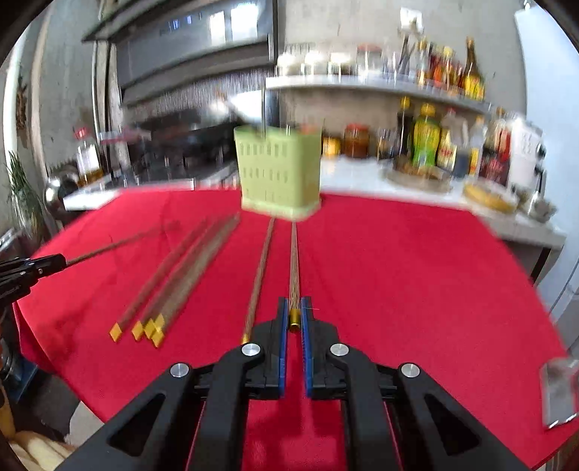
> Is the spot at pixel (113,283) nearer the camera than the spot at pixel (266,62), or is it the reverse?
The spot at pixel (113,283).
> Distance from camera to the spot at pixel (200,151): does it exceed 10in? (Y/N)
Y.
> Between the spot at pixel (150,186) and the spot at pixel (430,208), what's closest to the camera?
The spot at pixel (430,208).
